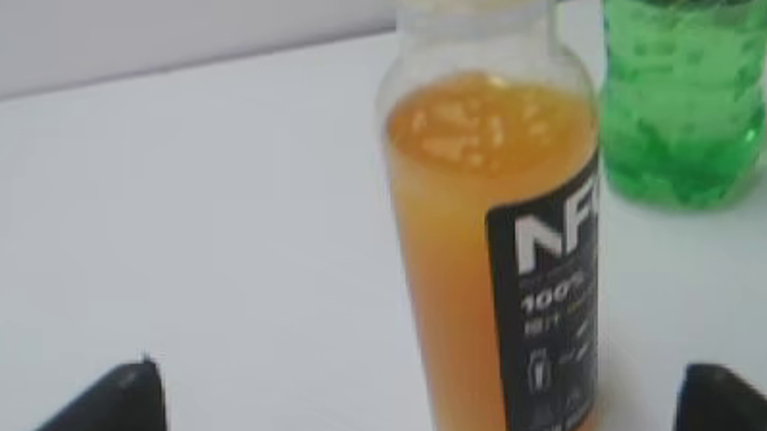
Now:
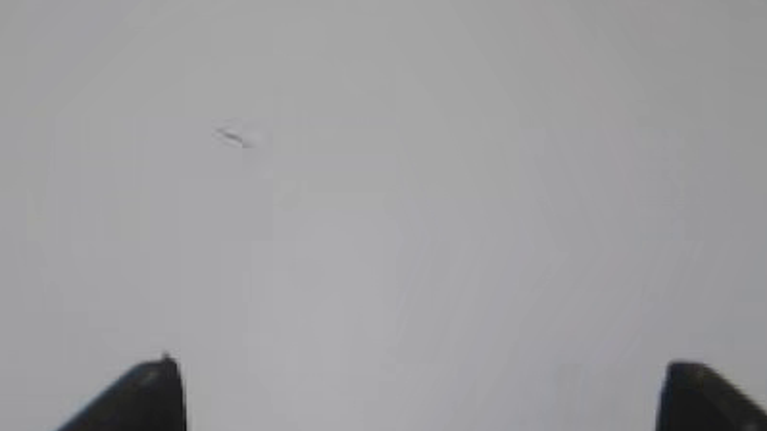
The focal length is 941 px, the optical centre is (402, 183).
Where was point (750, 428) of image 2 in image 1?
on the gripper
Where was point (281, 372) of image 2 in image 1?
out of view
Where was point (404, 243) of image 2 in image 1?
out of view
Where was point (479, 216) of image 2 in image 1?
out of view
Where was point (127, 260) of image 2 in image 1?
out of view
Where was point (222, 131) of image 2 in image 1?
out of view
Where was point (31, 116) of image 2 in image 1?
out of view
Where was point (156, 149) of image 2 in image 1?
out of view
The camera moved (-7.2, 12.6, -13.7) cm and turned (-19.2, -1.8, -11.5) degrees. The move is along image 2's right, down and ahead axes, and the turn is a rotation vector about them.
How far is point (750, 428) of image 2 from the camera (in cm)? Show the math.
Same point in image 1: it moves with the camera, so can't triangulate
Depth ~ 9.9 cm
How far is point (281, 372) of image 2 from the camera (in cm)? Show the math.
Same point in image 1: out of view, so can't triangulate
Depth ~ 32.7 cm
